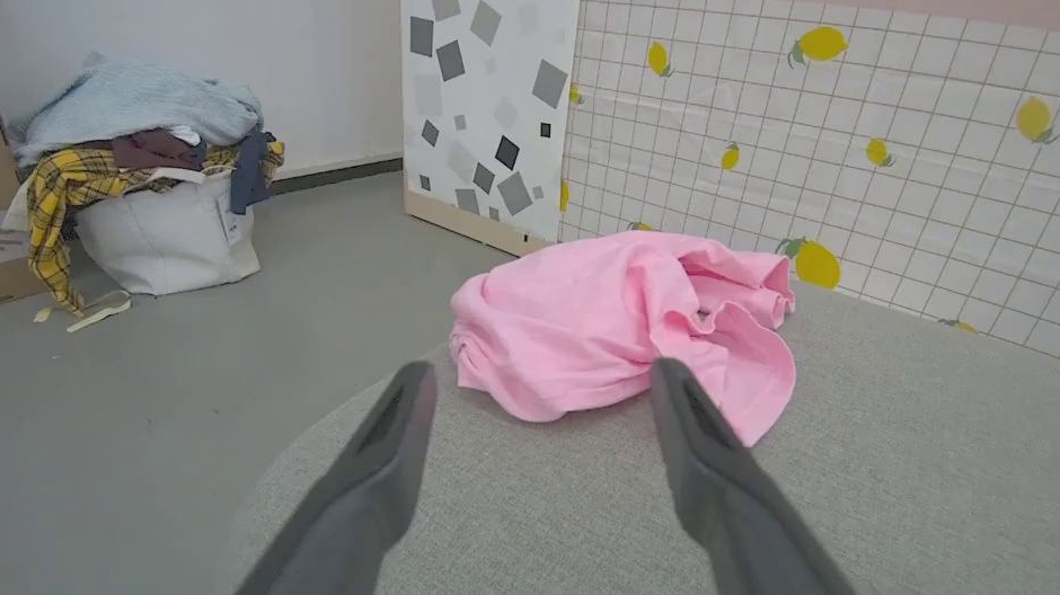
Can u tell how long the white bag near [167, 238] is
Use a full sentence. The real-world length of the white bag near [167, 238] comes to approximately 12.9 inches.
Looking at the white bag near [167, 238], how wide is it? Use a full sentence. Measured across, the white bag near [167, 238] comes to 8.3 inches.
